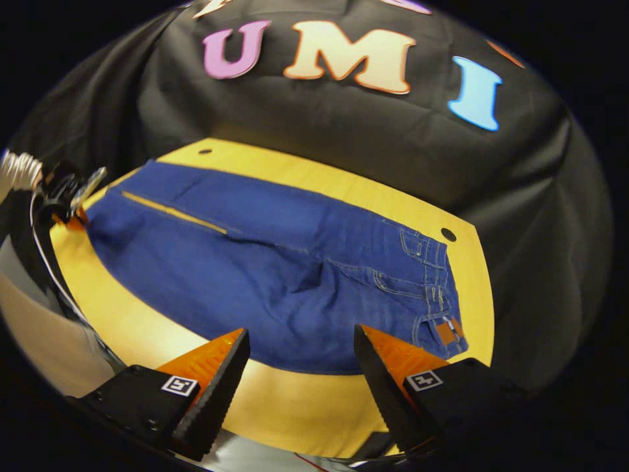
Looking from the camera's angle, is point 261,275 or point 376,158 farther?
point 376,158

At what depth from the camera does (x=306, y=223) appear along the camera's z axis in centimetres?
43.8

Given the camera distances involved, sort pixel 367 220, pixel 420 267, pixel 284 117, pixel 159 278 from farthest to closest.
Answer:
1. pixel 284 117
2. pixel 367 220
3. pixel 420 267
4. pixel 159 278

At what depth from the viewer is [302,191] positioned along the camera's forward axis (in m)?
0.528

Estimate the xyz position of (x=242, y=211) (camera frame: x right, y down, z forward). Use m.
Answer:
(-0.155, -0.062, 0.437)

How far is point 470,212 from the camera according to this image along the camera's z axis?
616 mm

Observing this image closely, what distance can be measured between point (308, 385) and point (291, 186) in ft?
1.627

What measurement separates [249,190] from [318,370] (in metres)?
0.462

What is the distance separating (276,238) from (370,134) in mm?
476

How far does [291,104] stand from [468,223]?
0.745 meters

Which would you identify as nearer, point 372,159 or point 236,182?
point 236,182

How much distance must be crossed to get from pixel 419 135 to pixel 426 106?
4.54 inches

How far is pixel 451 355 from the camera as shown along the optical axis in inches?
9.54

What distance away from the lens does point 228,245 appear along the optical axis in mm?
357

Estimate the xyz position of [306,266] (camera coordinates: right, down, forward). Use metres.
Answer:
(-0.013, 0.058, 0.352)

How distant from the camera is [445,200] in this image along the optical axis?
0.628 meters

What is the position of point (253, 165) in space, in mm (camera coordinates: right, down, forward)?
(-191, -258, 623)

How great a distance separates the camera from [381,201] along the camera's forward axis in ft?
1.874

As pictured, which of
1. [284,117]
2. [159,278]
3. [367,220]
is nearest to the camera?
[159,278]

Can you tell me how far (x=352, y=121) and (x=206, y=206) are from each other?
19.87 inches

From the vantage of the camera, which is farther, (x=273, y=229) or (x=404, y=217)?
(x=404, y=217)

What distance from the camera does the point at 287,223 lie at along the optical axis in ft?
1.404

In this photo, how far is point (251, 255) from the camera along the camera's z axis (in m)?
0.349
